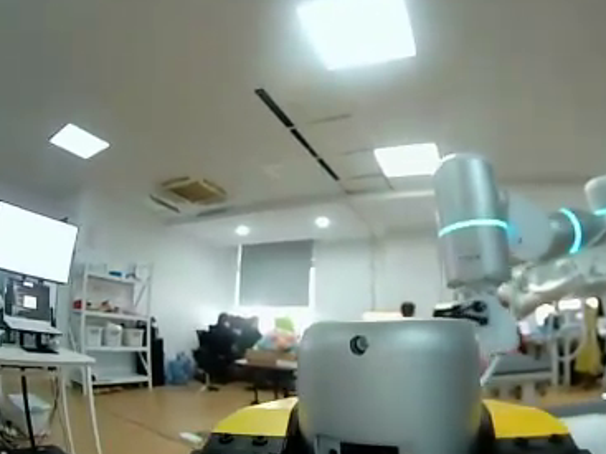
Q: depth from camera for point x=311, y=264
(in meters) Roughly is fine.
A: About 5.44 meters from the camera.
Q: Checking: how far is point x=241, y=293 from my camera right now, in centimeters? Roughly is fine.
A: 568 centimeters, roughly.
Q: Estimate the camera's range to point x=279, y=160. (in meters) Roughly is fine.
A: Depth: 3.64 meters.
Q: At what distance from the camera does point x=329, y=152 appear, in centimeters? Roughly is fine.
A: The camera is 340 centimeters from point x=329, y=152.
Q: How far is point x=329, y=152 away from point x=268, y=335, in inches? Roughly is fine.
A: About 74 inches apart.
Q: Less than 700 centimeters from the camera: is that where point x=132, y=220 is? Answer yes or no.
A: yes
